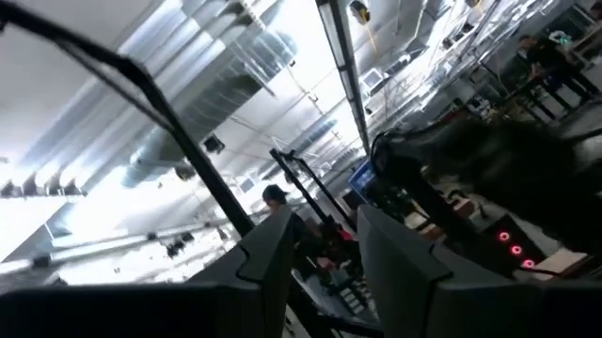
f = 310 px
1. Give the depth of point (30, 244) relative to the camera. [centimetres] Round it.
259 centimetres
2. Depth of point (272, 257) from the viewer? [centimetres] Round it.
7 centimetres
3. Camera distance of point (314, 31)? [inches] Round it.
110 inches
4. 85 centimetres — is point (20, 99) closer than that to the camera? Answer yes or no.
No
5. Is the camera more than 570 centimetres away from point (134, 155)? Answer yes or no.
No
